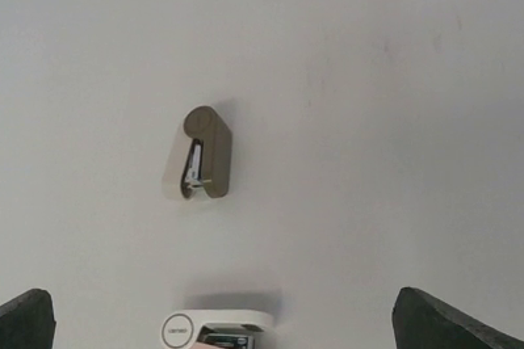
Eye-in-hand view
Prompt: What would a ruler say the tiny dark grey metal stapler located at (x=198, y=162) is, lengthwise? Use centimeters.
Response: 6.2

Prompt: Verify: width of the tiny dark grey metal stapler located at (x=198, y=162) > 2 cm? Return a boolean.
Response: true

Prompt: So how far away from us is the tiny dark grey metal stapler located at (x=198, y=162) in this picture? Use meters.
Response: 0.378

